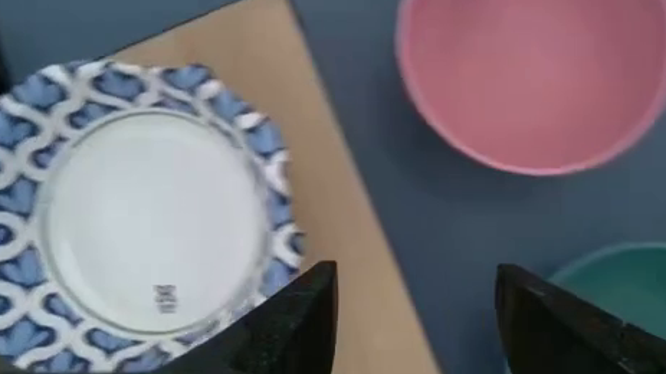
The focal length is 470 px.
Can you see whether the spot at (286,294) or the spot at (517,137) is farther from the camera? the spot at (517,137)
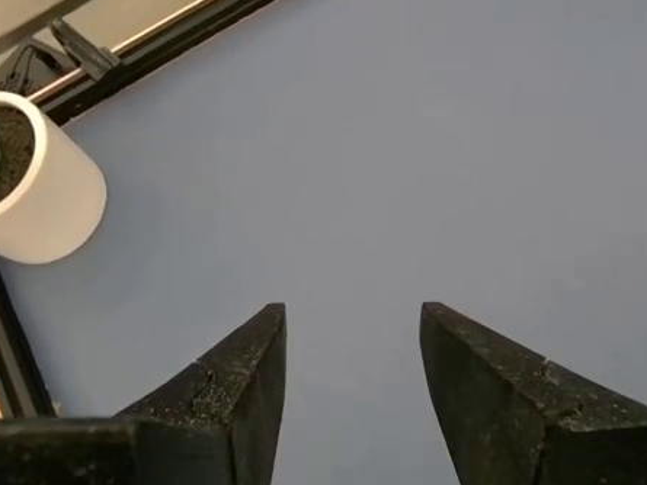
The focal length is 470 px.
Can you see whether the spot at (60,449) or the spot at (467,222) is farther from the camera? the spot at (467,222)
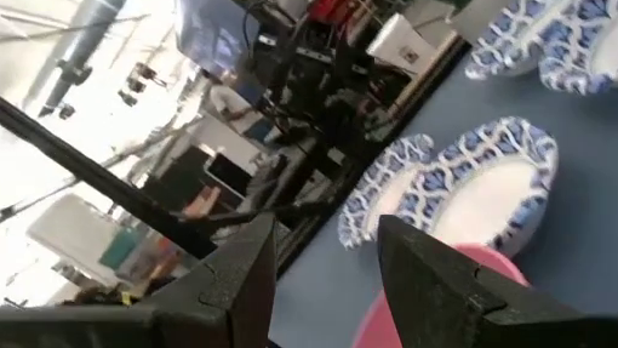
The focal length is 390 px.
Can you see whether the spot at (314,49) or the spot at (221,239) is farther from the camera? the spot at (221,239)
